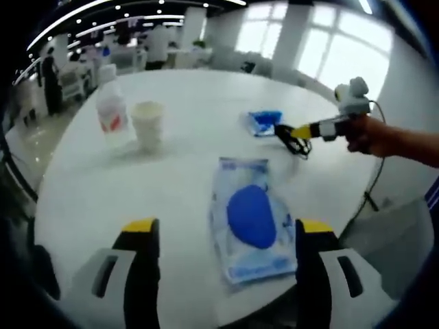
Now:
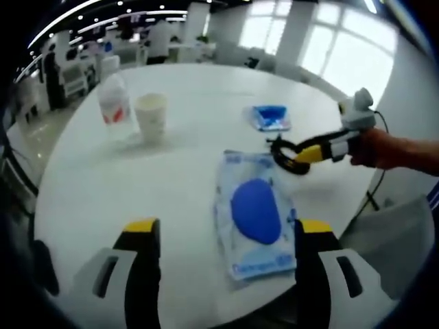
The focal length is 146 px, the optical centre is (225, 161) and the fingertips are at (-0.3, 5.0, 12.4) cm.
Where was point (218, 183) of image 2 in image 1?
[214, 190]
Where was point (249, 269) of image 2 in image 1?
[245, 273]
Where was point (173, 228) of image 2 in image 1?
[171, 232]
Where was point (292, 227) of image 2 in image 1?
[288, 231]
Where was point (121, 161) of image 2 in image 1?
[118, 168]
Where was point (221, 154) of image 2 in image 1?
[217, 161]
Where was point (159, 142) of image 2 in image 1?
[156, 149]
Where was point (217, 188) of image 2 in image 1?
[213, 195]
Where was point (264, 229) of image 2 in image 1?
[259, 234]
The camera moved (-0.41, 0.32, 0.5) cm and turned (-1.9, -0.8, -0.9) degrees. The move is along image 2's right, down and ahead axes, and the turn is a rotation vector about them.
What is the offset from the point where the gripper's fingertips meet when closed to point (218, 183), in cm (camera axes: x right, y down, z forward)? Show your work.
In image 1: (214, 190)
Lens distortion: small
Corrected for the turn = (214, 190) rotated by (1.9, 0.8, 0.9) degrees = (216, 185)
Parallax in x = 216 - 218 = -2 px, too small to triangulate
Depth by eye ≈ 22.4 cm
Right of the camera = (x - centre x) * depth / focal length = (218 - 225) * 22.4 / 146 = -1.1 cm
Down from the camera = (y - centre y) * depth / focal length = (183 - 161) * 22.4 / 146 = 3.4 cm
Offset = (right, down, depth) - fingertips = (-1.1, 3.4, 22.4) - (-0.3, 5.0, 12.4) = (-0.8, -1.6, 10.0) cm
Is that point where the fingertips would close? no
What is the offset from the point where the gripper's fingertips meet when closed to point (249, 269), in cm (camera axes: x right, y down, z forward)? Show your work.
In image 1: (245, 273)
Lens distortion: too large to triangulate
Depth by eye ≈ 13.9 cm
Right of the camera ≈ 2.9 cm
Down from the camera ≈ 13.0 cm
Offset = (right, down, depth) - fingertips = (2.9, 13.0, 13.9) - (-0.3, 5.0, 12.4) = (3.2, 8.0, 1.5) cm
Is that point where the fingertips would close? no
